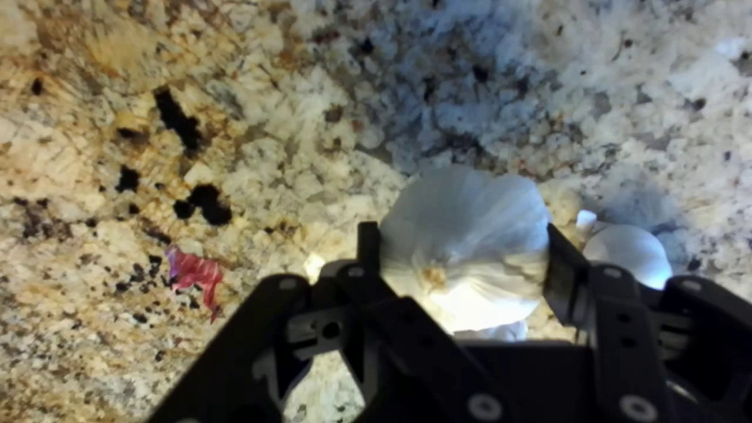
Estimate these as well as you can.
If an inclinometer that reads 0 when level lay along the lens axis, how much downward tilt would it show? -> 65 degrees
